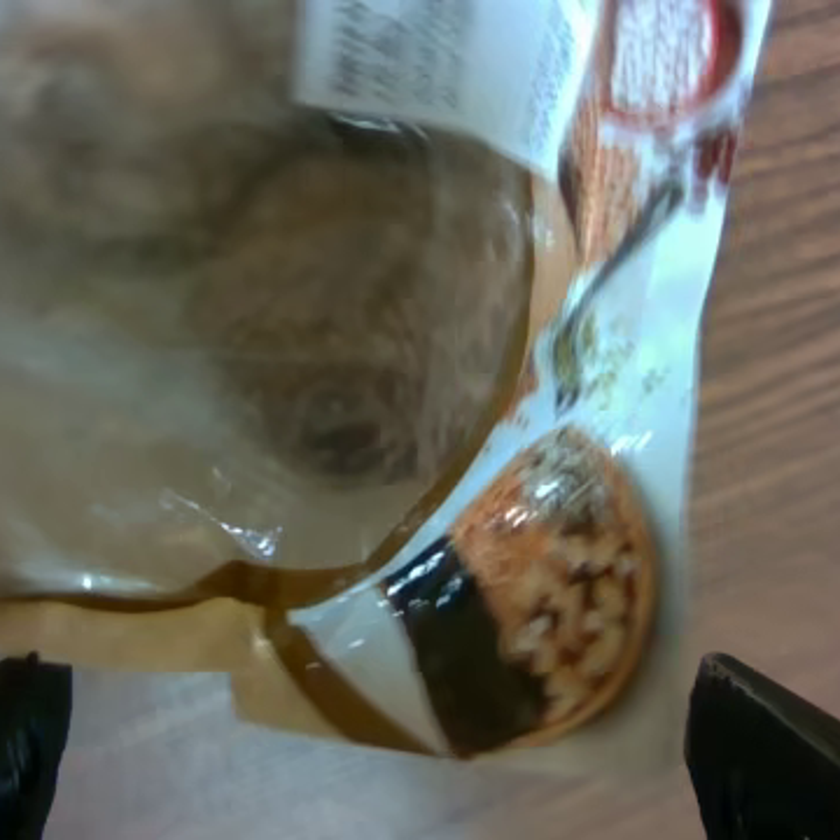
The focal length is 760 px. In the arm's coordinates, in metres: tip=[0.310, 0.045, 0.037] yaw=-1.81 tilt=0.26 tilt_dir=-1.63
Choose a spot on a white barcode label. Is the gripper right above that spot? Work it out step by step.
White barcode label: at (460, 66)
Spot straight below the gripper: (314, 530)
Offset right in the image: about 0.023 m
Offset up in the image: about 0.075 m
Image right, in the arm's axes = (cos(yaw), sin(yaw)) = (cos(-1.81), sin(-1.81)) = (-0.237, -0.972)
Image up, in the arm's axes = (-sin(yaw), cos(yaw)) = (0.972, -0.237)
Move = offset right * image right + offset up * image up = 0.023 * (-0.237, -0.972) + 0.075 * (0.972, -0.237) = (0.067, -0.040) m
Goal = tip + move = (0.310, 0.045) + (0.067, -0.040) = (0.377, 0.005) m
Length of the move = sqrt(0.067^2 + (-0.040)^2) = 0.078 m
Lined up (within 0.02 m)? 0.078 >= 0.02, so no
